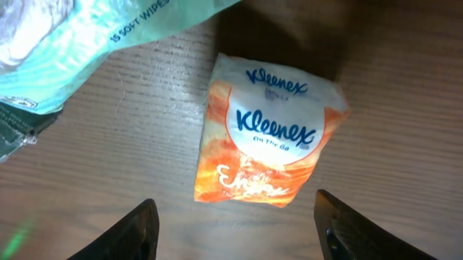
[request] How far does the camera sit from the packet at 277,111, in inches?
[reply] Approx. 3.2 inches
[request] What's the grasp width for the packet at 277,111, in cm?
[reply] Approx. 4.7 centimeters
